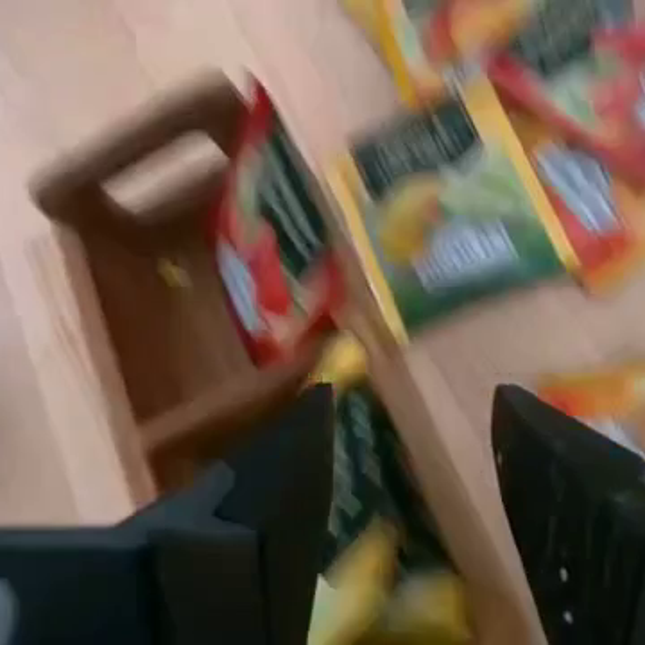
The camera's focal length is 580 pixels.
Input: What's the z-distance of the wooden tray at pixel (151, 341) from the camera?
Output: 19.0 centimetres, roughly.
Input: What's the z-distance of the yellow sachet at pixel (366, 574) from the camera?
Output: 13.8 centimetres, roughly.
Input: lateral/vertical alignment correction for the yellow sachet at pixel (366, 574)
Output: Slide 1.0 centimetres left and 4.9 centimetres down.
